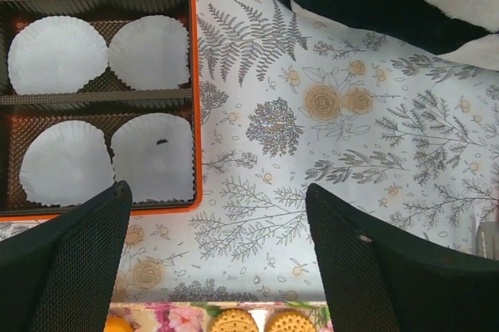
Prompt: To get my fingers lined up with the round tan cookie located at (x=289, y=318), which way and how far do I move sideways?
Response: Roughly 2.4 inches right.

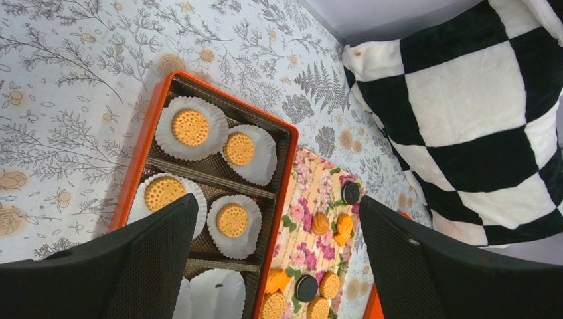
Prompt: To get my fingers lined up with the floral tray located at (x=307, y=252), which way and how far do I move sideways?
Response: Roughly 1.8 inches right.

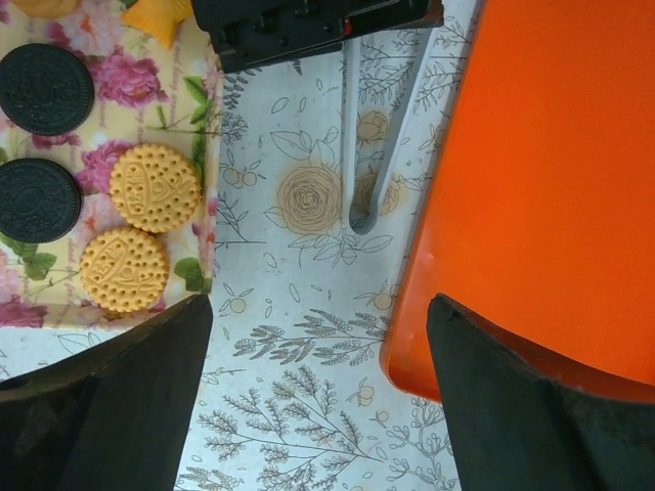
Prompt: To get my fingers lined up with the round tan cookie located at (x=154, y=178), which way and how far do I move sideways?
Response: Roughly 3.5 inches left.

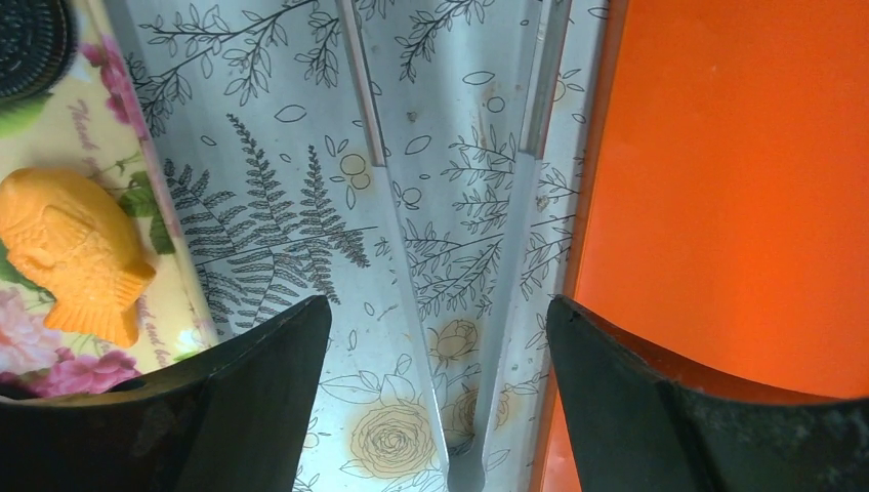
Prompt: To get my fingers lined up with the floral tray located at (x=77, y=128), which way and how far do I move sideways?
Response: Roughly 4.5 inches left.

